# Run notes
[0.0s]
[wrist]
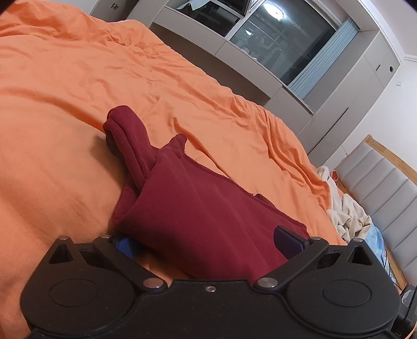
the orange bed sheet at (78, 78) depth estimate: 0.31 metres.
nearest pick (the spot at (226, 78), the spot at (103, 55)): The spot at (103, 55).
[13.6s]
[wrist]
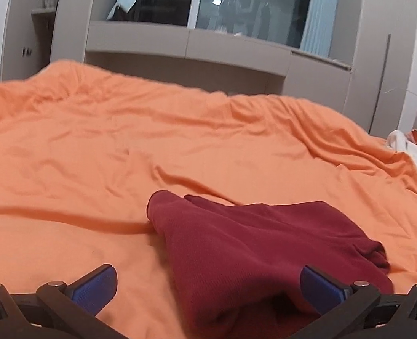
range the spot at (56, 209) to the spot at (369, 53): 2.15 metres.
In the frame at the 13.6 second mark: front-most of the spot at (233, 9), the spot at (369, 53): The spot at (369, 53).
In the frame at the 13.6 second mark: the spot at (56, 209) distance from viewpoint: 0.26 metres.
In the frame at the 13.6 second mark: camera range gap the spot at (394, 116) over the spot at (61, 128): 1.17 metres.
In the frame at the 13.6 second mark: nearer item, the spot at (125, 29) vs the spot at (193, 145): The spot at (193, 145).
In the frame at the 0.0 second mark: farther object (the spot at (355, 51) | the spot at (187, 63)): The spot at (355, 51).
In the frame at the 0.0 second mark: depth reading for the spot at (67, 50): 0.35 metres.
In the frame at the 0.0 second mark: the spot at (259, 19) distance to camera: 1.88 metres.
